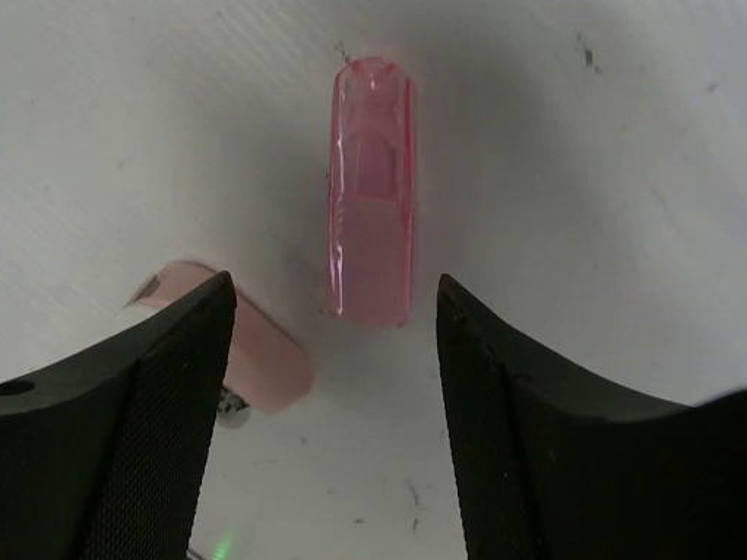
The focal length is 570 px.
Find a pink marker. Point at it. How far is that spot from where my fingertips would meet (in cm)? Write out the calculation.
Where the fingertips would meet: pixel (332, 286), depth: about 14.9 cm
Pink marker: pixel (372, 205), depth: about 16.4 cm
Ahead = object depth - fingertip depth = 16.4 - 14.9 = 1.5 cm
Right of the fingertips: about 1.1 cm
Down from the fingertips: about -2.1 cm
Straight-line distance = sqrt(ahead^2 + right^2 + down^2) = sqrt(1.5^2 + 1.1^2 + (-2.1)^2) = 2.8 cm
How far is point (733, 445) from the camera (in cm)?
3.9
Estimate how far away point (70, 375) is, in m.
0.083
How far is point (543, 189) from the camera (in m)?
0.160
